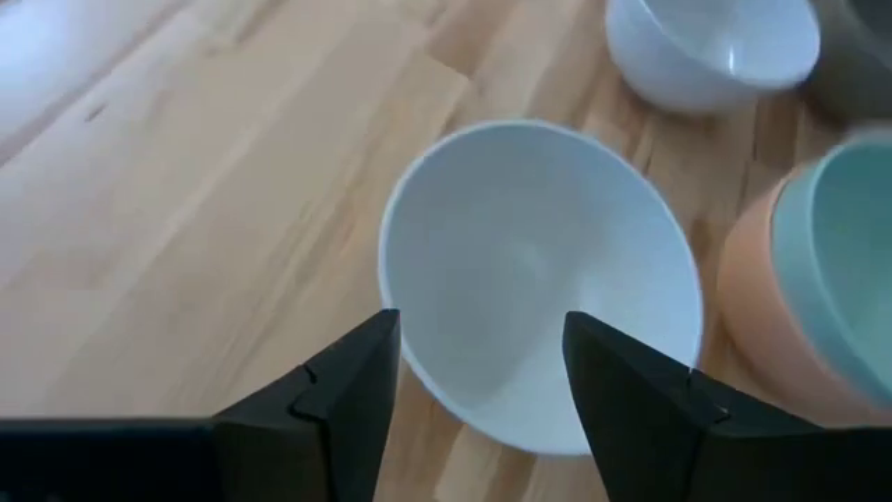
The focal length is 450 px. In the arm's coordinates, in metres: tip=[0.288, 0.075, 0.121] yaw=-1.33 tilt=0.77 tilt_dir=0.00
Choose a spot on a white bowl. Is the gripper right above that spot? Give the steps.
White bowl: at (531, 232)
Spot straight below the gripper: (408, 391)
Gap right in the picture ≈ 0.070 m
Gap up in the picture ≈ 0.094 m
Picture right, in the arm's axes = (cos(yaw), sin(yaw)) = (cos(-1.33), sin(-1.33)) = (0.238, -0.971)
Picture up, in the arm's axes = (-sin(yaw), cos(yaw)) = (0.971, 0.238)
Move = gap right · picture right + gap up · picture up = 0.070 · (0.238, -0.971) + 0.094 · (0.971, 0.238) = (0.108, -0.046) m
Goal = tip + move = (0.288, 0.075) + (0.108, -0.046) = (0.396, 0.029) m
Length of the move = √(0.108² + (-0.046)²) = 0.117 m
Lined up (within 0.02 m)? 0.117 ≥ 0.02, so no
